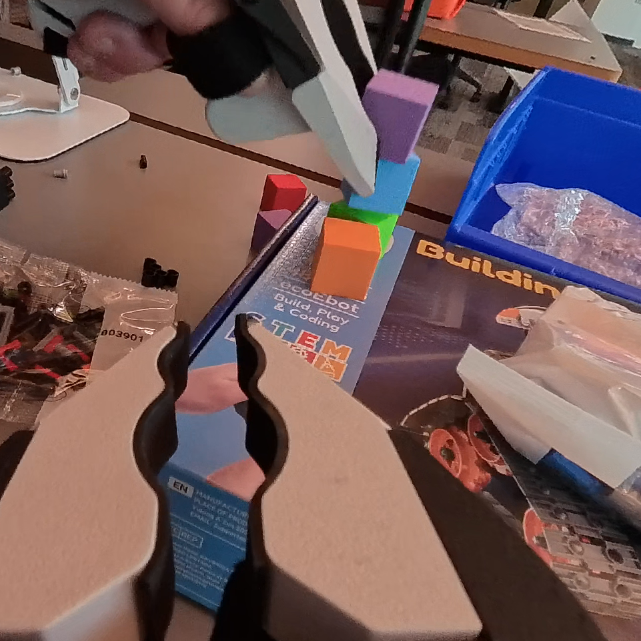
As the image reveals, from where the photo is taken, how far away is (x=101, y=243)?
1.127 ft

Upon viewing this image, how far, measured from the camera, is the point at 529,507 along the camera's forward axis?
0.18 meters

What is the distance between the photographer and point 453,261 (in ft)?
1.03

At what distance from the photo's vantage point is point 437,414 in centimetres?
20.7

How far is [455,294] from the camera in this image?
0.28 m

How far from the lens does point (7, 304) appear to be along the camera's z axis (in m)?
0.26

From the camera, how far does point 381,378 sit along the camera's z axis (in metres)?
0.22

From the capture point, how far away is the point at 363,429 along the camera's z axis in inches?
3.80
